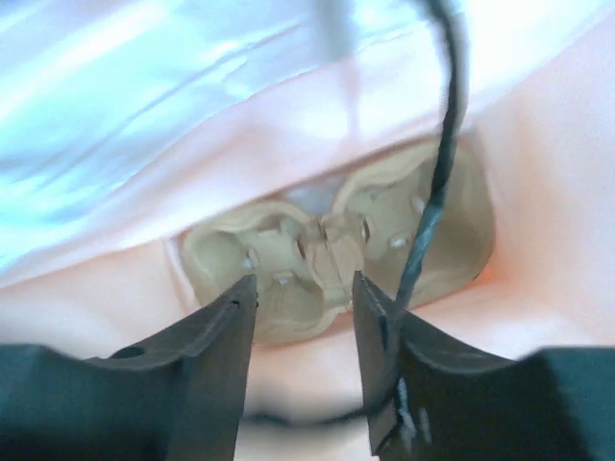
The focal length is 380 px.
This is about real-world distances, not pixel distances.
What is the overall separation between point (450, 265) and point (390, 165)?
0.092m

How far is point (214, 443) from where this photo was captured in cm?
8.6

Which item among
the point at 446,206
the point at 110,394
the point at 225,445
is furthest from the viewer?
the point at 446,206

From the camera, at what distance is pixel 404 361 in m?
0.073

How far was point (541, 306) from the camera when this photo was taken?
295 mm

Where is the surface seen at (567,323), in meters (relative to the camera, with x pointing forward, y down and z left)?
(0.294, 0.070, -0.204)

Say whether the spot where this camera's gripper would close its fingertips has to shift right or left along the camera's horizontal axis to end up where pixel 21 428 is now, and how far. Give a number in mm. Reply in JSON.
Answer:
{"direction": "left", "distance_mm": 24}

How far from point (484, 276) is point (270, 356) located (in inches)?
7.36

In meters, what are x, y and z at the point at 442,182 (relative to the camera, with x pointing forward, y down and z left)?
(0.287, -0.040, -0.103)

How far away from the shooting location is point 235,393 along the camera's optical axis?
107 millimetres

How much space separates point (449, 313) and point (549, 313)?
0.253 feet

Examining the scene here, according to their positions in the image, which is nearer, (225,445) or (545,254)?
(225,445)

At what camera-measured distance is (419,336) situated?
0.085 metres

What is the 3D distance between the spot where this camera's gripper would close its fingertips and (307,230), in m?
0.153

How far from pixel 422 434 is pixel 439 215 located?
24.5cm

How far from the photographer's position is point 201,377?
75 mm

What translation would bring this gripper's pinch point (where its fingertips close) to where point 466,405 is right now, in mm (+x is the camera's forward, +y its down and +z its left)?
(-100, 4, -22)

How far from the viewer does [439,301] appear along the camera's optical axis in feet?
0.990

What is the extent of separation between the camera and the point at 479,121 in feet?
0.925

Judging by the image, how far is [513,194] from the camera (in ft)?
0.940

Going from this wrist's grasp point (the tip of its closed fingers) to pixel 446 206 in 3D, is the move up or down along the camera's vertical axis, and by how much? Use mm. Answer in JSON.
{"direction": "up", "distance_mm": 41}

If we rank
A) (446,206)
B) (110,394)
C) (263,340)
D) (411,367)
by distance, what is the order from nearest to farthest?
(110,394)
(411,367)
(446,206)
(263,340)

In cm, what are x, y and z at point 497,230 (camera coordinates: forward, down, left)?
(29.1, -0.3, -14.7)

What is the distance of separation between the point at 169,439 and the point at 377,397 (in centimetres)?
5.7

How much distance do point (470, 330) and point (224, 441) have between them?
0.848 feet

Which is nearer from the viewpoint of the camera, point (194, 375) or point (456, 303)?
point (194, 375)
